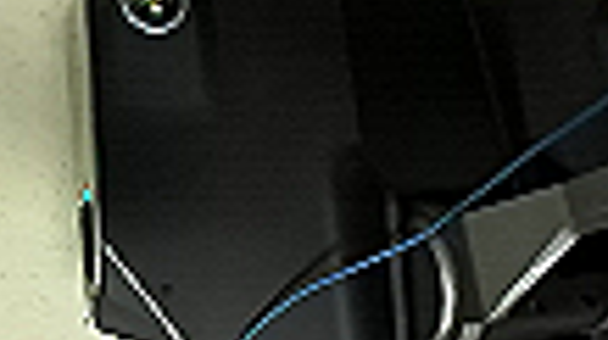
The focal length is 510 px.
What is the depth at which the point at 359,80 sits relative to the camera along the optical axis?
50.5 cm

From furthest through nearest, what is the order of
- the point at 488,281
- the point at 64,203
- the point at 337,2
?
the point at 64,203 → the point at 337,2 → the point at 488,281

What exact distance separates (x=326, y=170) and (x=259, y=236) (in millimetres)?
81

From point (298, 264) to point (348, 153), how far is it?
10.6 cm

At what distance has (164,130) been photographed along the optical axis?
0.41 metres

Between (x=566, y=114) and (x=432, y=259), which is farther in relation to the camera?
(x=566, y=114)

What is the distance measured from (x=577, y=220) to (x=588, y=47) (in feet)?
1.05

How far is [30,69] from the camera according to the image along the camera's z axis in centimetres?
65.9

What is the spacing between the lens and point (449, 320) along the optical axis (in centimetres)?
36.0

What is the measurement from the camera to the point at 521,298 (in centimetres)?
38.0

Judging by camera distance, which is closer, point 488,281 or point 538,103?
point 488,281

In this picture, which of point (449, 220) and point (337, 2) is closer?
point (449, 220)

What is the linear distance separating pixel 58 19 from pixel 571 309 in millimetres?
675

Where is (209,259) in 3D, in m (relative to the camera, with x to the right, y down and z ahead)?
(-0.074, 0.070, 0.394)

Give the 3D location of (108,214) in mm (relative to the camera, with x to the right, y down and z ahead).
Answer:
(-149, 34, 385)

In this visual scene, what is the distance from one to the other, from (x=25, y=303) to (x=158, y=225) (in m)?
0.37

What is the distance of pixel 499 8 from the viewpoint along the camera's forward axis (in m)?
0.56

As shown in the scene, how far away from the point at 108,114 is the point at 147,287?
0.457ft

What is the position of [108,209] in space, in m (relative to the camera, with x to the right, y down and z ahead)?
(-0.149, 0.030, 0.385)

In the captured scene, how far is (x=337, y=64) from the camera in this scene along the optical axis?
46.2cm

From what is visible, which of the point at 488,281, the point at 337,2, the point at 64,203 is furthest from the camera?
the point at 64,203

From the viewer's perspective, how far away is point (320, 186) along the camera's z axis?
42.8cm

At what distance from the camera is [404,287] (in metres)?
0.39
